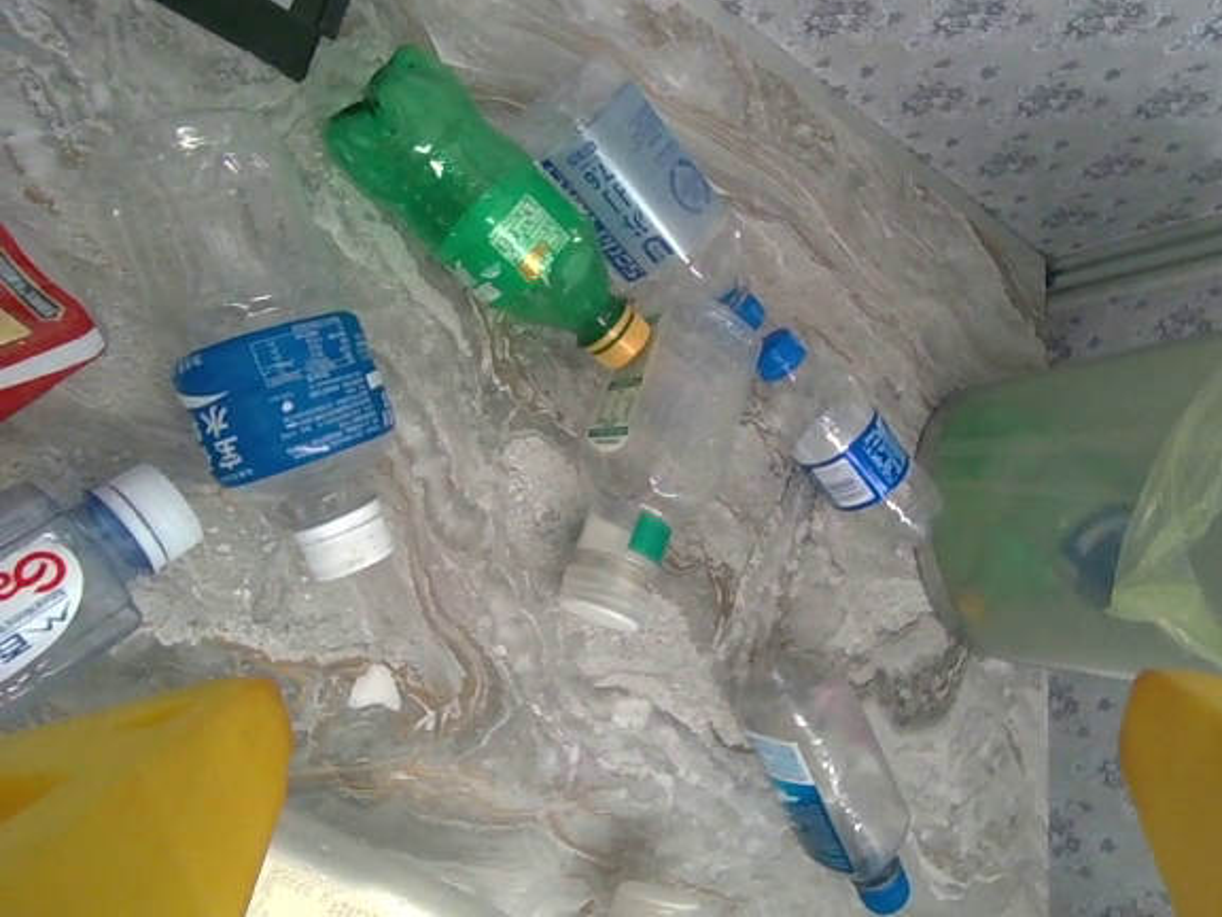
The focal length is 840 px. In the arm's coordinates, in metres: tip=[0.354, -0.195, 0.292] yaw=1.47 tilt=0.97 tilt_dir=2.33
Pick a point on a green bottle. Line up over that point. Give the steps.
Green bottle: pixel (478, 206)
Spot straight below the gripper: (164, 638)
Offset right in the picture ≈ 0.078 m
Offset up in the picture ≈ 0.169 m
Picture right, in the arm's axes = (cos(yaw), sin(yaw)) = (cos(1.47), sin(1.47)) = (0.101, 0.995)
Picture up, in the arm's axes = (-sin(yaw), cos(yaw)) = (-0.995, 0.101)
Move = offset right × picture right + offset up × picture up = 0.078 × (0.101, 0.995) + 0.169 × (-0.995, 0.101) = (-0.160, 0.095) m
New position = tip + move = (0.354, -0.195) + (-0.160, 0.095) = (0.194, -0.100) m
Length of the move = √((-0.160)² + 0.095²) = 0.186 m
Already lined up (within 0.02 m)? 0.186 ≥ 0.02, so no
